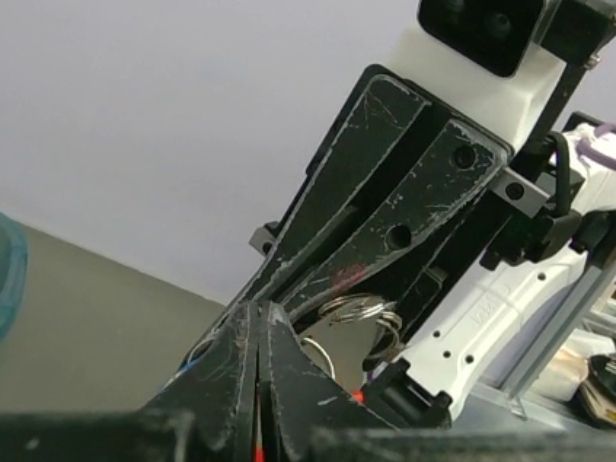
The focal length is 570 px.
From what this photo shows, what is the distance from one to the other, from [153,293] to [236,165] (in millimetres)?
202

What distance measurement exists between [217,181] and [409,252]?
0.594 meters

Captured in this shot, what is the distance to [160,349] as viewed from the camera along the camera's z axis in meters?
0.644

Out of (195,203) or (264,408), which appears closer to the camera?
(264,408)

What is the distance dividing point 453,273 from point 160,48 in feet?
1.960

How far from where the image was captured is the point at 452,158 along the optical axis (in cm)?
18.8

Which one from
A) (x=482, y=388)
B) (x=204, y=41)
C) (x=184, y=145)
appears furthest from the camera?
(x=482, y=388)

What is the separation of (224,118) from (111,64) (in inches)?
6.38

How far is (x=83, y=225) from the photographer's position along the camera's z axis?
2.632 ft

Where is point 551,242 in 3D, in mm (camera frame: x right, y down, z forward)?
(129, 6, 316)

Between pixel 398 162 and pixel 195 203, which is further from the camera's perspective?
pixel 195 203

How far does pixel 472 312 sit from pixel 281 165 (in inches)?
13.05

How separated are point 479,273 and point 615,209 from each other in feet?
0.405

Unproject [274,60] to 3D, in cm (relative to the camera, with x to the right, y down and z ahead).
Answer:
(-4.3, -21.0, 70.6)

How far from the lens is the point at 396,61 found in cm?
21.0

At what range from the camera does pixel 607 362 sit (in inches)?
38.90

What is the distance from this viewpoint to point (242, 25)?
2.272 feet

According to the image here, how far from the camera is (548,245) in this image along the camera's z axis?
1.029 feet

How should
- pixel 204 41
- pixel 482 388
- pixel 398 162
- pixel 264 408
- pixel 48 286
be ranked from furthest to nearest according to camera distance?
pixel 482 388
pixel 204 41
pixel 48 286
pixel 398 162
pixel 264 408

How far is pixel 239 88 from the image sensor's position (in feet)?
2.363

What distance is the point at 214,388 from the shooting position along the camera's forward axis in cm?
8.8

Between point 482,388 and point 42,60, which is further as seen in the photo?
point 482,388

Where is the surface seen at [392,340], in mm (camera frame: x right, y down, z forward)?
(32, 42, 220)
